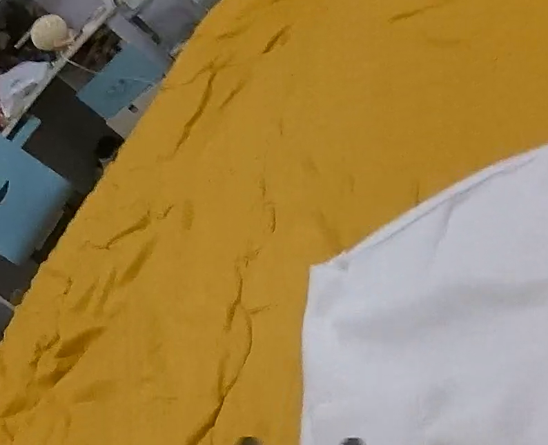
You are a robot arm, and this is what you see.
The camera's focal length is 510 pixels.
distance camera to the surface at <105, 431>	36.1cm
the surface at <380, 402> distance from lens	22.0cm
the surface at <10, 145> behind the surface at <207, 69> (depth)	86.5cm
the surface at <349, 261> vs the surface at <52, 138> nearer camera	The surface at <349, 261>
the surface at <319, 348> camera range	26.5cm
